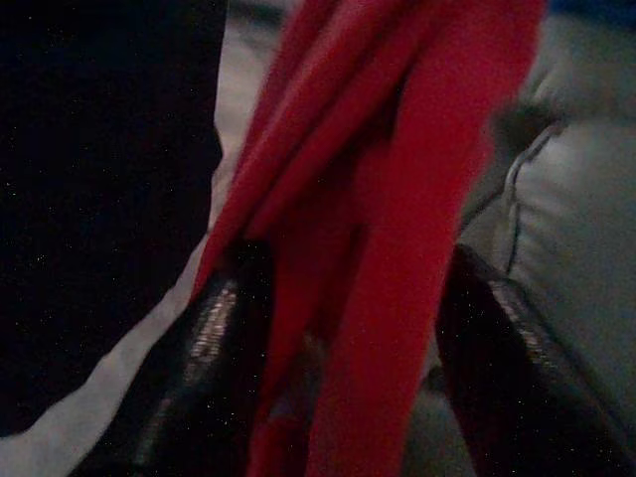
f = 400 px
**Where along the depth axis is the point at [540, 244], counting from the camera?
1: 31.4 in 2: 8.7 in 3: 20.5 in 4: 13.3 in**
2: 8.7 in

**Find the depth of the point at [489, 24].
1: 5.1 in 2: 2.8 in**
2: 2.8 in

**How much distance separates the camera from the point at [478, 82]?
1: 1.5 in 2: 4.9 in 3: 8.9 in 4: 2.8 in**
4: 2.8 in

**What is the distance between the camera and the point at [492, 438]?
1: 12.0 in 2: 2.6 in 3: 1.2 in 4: 5.6 in**
2: 2.6 in

**Range to the point at [532, 318]?
1: 1.0 in 2: 1.6 in 3: 2.6 in**
3: 2.6 in

**What distance separates the point at [485, 45] from the camera?
1: 6.7 in 2: 1.8 in 3: 4.3 in 4: 2.8 in**
4: 2.8 in

**How far is the point at [529, 197] from me, looking through this camera?
1: 9.4 in 2: 15.5 in**
1: 9.4 in

